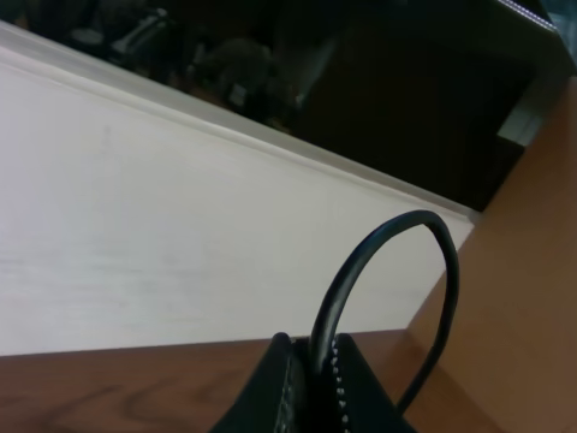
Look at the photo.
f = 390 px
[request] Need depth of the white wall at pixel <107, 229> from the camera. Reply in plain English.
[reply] About 49 centimeters.
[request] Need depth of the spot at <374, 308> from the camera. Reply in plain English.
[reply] About 94 centimeters.
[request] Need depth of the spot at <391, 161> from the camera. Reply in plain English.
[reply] About 82 centimeters.
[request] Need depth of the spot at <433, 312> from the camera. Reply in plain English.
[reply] About 105 centimeters.
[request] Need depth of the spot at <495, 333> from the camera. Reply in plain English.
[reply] About 92 centimeters.
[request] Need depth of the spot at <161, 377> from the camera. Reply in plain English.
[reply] About 59 centimeters.
